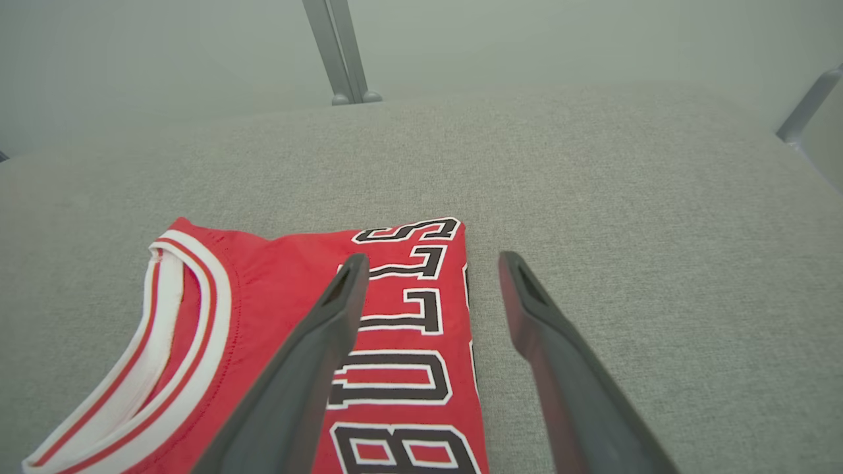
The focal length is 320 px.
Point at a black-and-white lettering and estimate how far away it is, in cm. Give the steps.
Location: (396, 438)
Edge pixels: (335, 447), (470, 447)
Span in pixels = 470 − 335 = 135 px
Actual span ≈ 6.2 cm
Depth = focal length × actual span ÷ span in pixels = 320 × 6.2 ÷ 135 = 14.7 cm
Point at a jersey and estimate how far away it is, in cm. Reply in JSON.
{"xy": [235, 284], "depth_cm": 19.8}
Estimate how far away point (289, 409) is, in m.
0.061
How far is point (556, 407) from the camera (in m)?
0.066
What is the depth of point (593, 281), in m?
0.212
